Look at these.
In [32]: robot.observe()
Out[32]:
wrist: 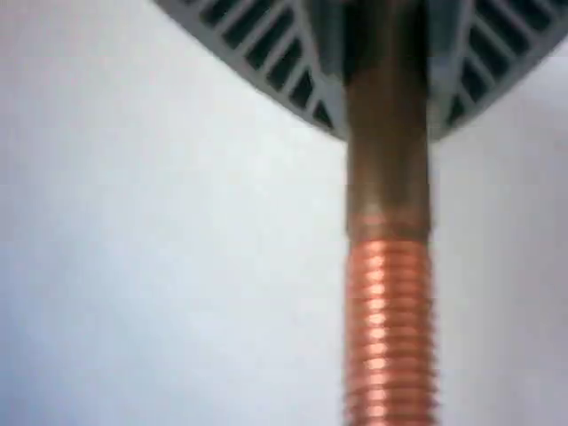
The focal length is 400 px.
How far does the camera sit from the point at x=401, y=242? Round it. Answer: 7 centimetres
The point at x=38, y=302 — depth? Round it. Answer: 16 centimetres
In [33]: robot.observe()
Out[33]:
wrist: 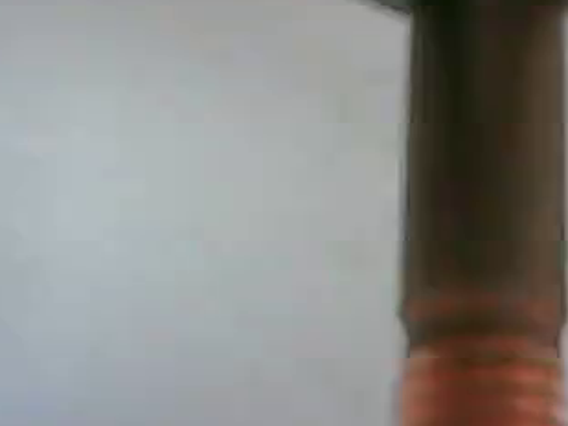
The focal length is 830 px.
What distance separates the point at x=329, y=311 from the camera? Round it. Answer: 19 centimetres
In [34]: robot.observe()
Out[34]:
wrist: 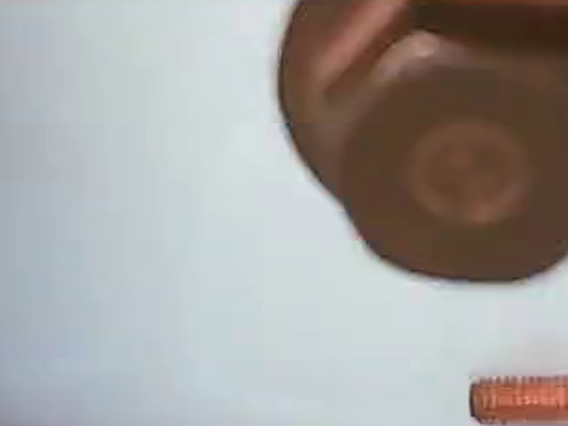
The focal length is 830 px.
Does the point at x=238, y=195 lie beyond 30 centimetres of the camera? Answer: no
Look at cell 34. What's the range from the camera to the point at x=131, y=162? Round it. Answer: 23 centimetres
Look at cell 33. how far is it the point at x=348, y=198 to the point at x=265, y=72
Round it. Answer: 3 centimetres
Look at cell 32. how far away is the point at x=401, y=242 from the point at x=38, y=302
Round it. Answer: 14 centimetres
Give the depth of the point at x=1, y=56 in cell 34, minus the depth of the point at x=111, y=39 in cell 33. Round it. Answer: 5 centimetres
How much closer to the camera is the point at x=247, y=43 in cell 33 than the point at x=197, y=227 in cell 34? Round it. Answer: 6 centimetres
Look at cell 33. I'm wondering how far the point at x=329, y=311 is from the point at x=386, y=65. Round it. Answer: 6 centimetres
